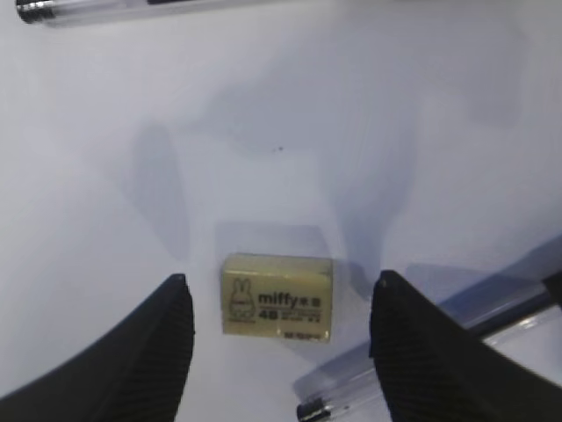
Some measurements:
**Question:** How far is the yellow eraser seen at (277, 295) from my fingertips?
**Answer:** Around 4 mm, I'd say.

